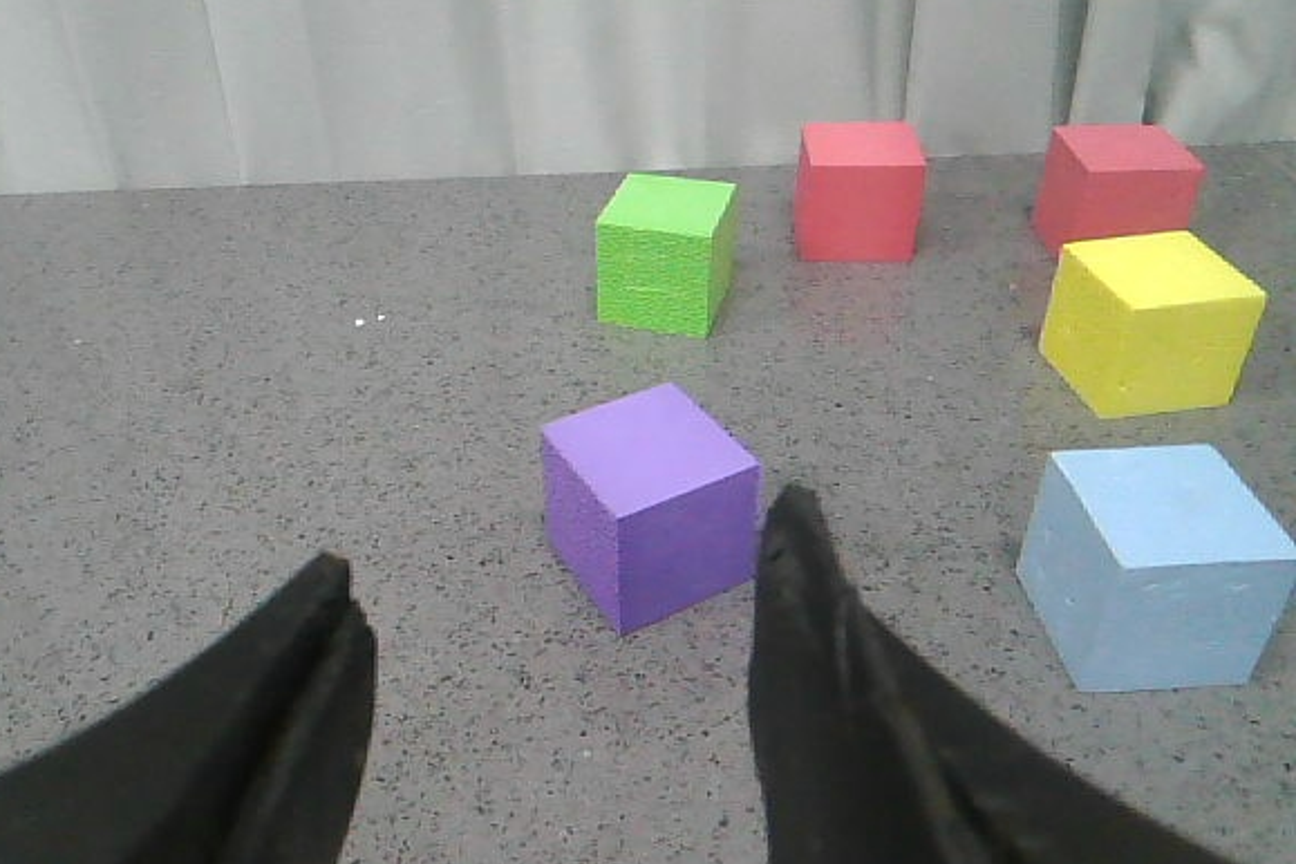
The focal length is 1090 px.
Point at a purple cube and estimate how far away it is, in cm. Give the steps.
Position in the image: (652, 491)
Opposite edges: (616, 402), (693, 603)
Size in pixels = √((693 - 616)² + (603 - 402)²) = 215 px
Real size ≈ 8.1 cm
Distance from the camera = focal length × real size / size in pixels = 1090 × 8.1 / 215 = 41.1 cm
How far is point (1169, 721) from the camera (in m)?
0.37
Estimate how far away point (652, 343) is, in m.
0.57
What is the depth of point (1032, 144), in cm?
73.9
